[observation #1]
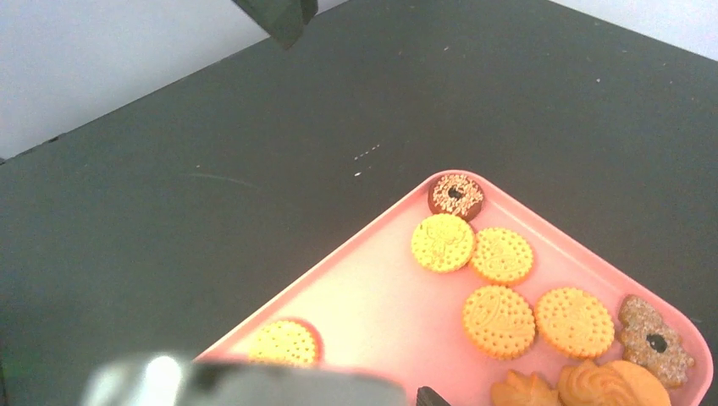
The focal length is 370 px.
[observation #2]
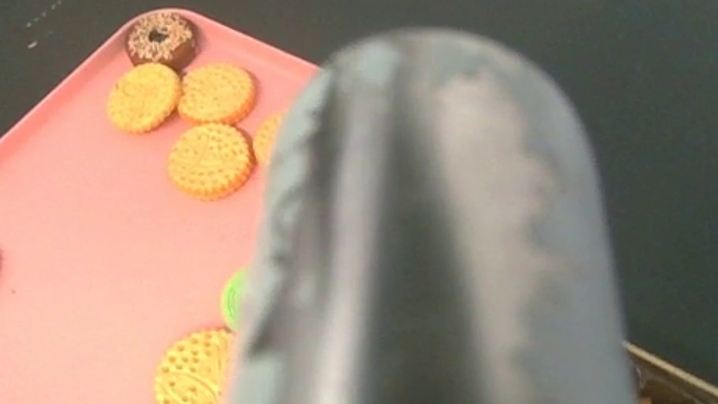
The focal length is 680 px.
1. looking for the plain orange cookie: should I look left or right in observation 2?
Left.
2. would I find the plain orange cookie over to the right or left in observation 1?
Right.
